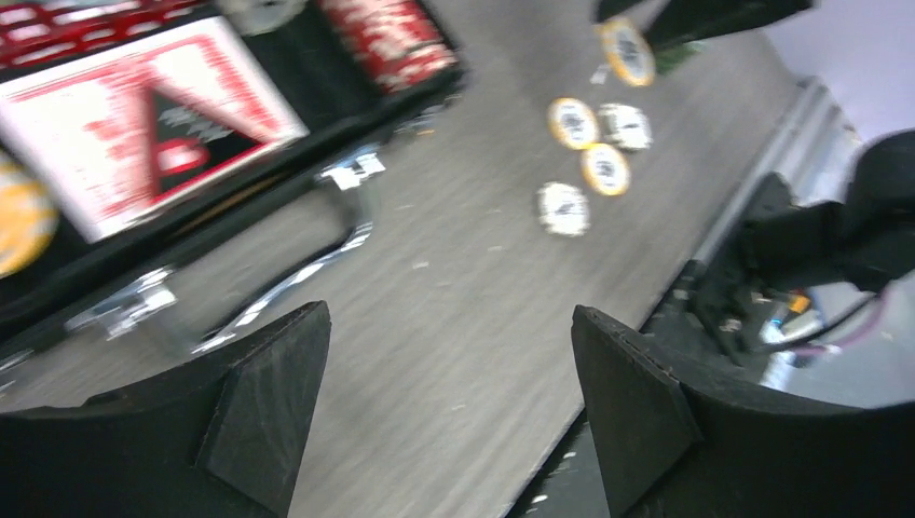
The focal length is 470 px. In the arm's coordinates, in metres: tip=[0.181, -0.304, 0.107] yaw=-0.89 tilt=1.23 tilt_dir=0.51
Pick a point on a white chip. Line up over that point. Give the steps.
White chip: pixel (563, 210)
Spot straight below the gripper: (365, 351)
Error right in the image ≈ 0.125 m
Error up in the image ≈ 0.098 m
Image right, in the arm's axes = (cos(yaw), sin(yaw)) = (cos(-0.89), sin(-0.89)) = (0.629, -0.777)
Image up, in the arm's axes = (-sin(yaw), cos(yaw)) = (0.777, 0.629)
Move = error right × image right + error up × image up = 0.125 × (0.629, -0.777) + 0.098 × (0.777, 0.629) = (0.155, -0.035) m
Target = tip + move = (0.181, -0.304) + (0.155, -0.035) = (0.336, -0.339) m
Length of the move = √(0.155² + (-0.035)²) = 0.159 m
Lined up before the move (within 0.02 m)? 0.159 ≥ 0.02, so no
